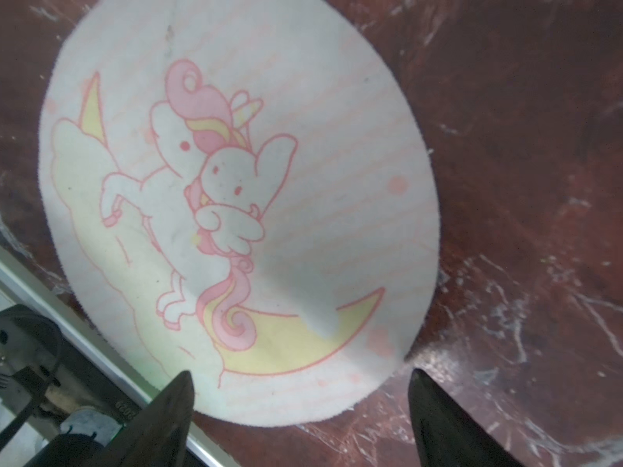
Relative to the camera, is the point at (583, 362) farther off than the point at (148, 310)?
Nope.
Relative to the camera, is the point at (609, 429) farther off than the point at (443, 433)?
Yep.
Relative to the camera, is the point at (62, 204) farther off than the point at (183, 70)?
Yep.
